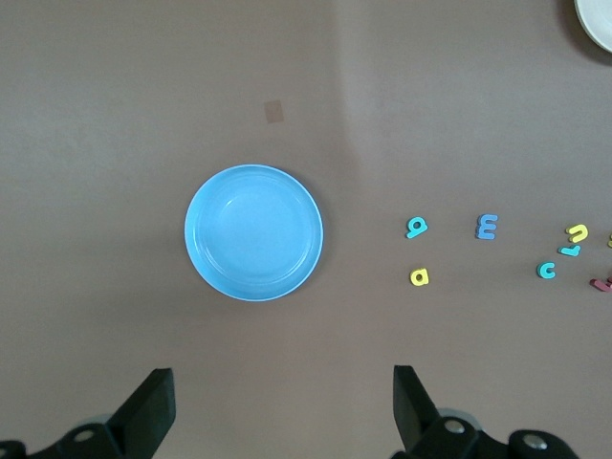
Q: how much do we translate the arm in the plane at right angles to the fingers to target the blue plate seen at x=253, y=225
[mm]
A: 72 mm to the left / 41 mm up
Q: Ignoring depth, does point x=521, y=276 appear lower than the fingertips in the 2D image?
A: no
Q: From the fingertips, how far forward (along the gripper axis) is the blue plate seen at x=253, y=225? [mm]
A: 387 mm
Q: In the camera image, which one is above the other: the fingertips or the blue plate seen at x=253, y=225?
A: the blue plate seen at x=253, y=225
